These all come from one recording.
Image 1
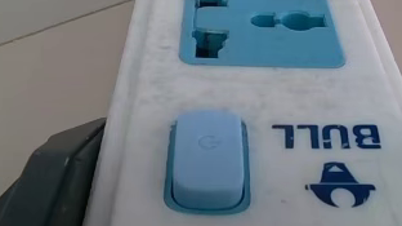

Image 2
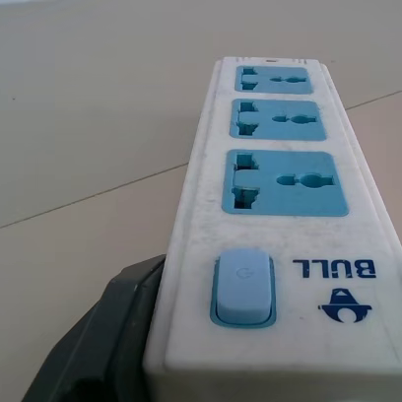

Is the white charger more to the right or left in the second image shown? Right
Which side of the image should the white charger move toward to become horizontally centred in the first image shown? Left
